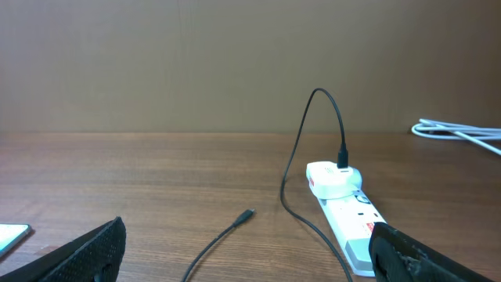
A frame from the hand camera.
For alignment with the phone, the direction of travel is left.
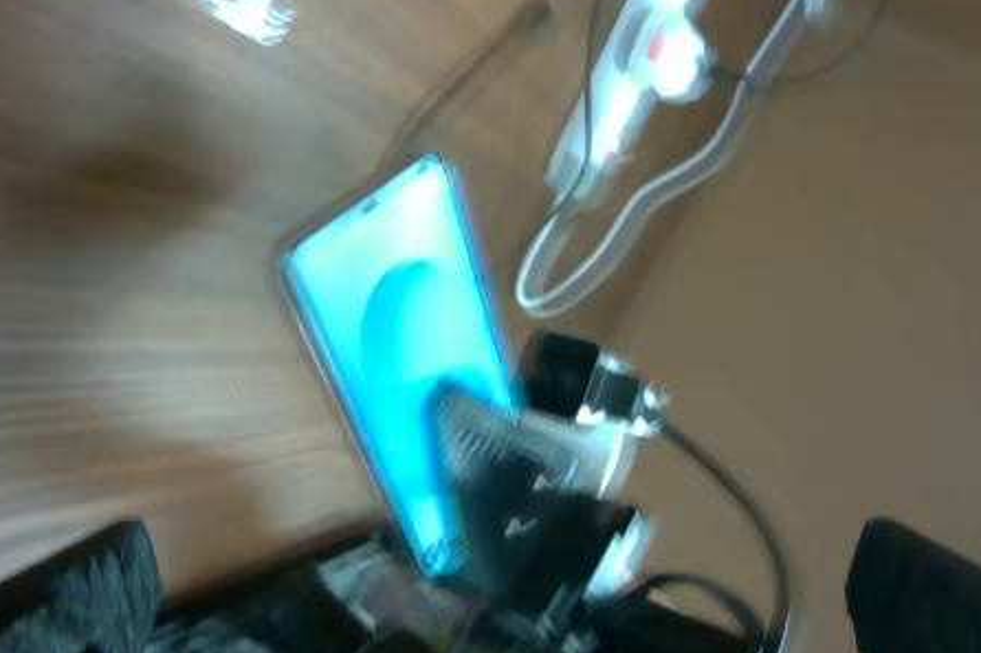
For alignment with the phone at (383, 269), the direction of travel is left.
